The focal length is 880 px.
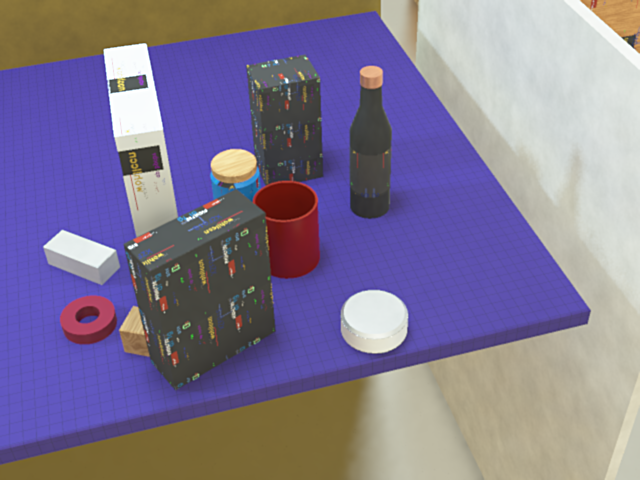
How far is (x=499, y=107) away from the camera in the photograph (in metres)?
1.553

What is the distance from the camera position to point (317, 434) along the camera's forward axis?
85.03 inches

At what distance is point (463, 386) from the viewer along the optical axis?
2066mm

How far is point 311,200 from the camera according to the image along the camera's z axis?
120.9 centimetres

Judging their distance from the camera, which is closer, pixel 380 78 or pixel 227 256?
pixel 227 256

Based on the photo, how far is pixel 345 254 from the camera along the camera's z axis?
4.103ft

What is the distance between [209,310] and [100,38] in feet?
2.769

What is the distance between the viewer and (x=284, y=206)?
48.82 inches

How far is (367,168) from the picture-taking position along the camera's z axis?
124.8 centimetres

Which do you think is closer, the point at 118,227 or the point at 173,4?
the point at 118,227

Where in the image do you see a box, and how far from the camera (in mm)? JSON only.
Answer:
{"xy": [286, 119], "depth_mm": 1296}

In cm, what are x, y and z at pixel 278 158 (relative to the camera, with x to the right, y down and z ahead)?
(-6.3, -12.3, 133.6)

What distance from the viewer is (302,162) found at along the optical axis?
1.356 metres

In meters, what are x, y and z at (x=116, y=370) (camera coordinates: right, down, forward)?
(-0.254, 0.163, 1.101)

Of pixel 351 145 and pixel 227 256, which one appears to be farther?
pixel 351 145

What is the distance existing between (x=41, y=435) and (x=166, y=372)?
16.0 centimetres

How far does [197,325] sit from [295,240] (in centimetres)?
20.2

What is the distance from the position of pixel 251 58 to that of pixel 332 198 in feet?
1.493
